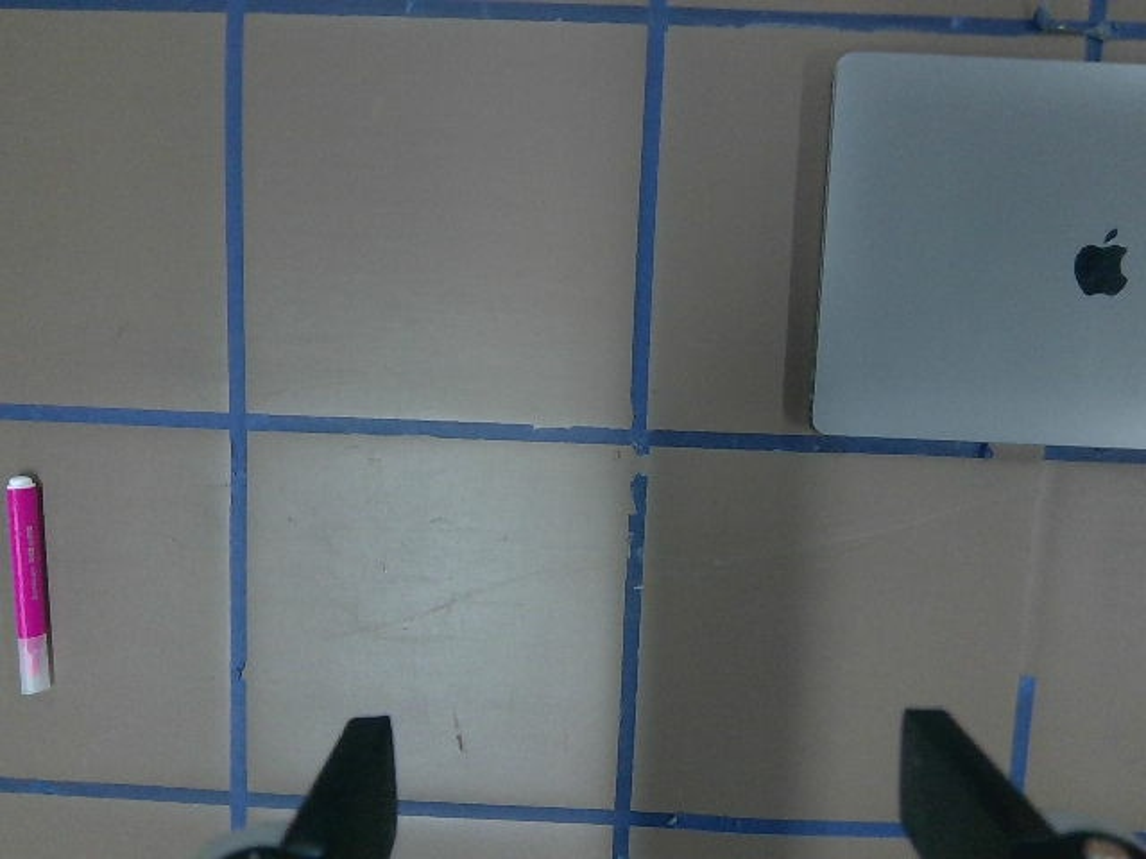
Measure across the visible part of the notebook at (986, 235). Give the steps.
Physical span ≈ 21.0 cm
Edges: (977, 441), (994, 60)
Span in the image = √((994 - 977)² + (441 - 60)²) = 381 px
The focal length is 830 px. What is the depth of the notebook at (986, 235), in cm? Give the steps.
Distance from the camera = focal length · physical span / span in the image = 830 · 21.0 / 381 = 45.7 cm
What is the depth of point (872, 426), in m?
0.476
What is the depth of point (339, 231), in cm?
47.9
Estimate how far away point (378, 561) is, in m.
0.501
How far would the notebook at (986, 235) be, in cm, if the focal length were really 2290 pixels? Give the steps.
Distance from the camera = focal length · physical span / span in the image = 2290 · 21.0 / 381 = 126.2 cm
